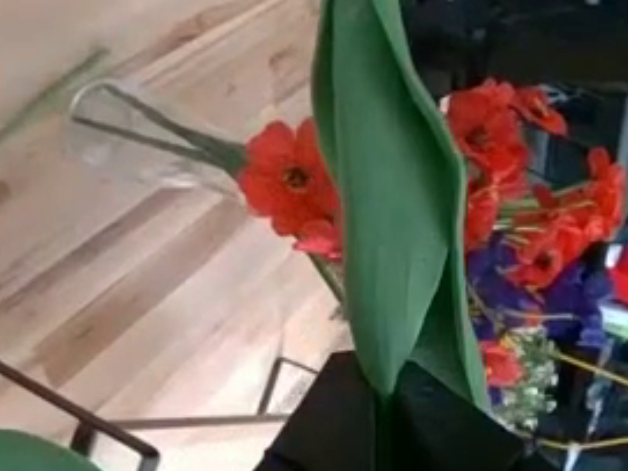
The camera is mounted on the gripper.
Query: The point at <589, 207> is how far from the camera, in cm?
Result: Maybe 36 cm.
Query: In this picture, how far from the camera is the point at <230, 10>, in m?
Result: Roughly 0.55 m.
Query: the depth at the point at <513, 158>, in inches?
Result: The depth is 12 in.
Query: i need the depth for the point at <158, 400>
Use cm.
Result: Maybe 60 cm.
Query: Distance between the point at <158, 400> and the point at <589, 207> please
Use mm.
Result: Approximately 381 mm.
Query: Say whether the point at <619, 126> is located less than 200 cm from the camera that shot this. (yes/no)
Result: Yes
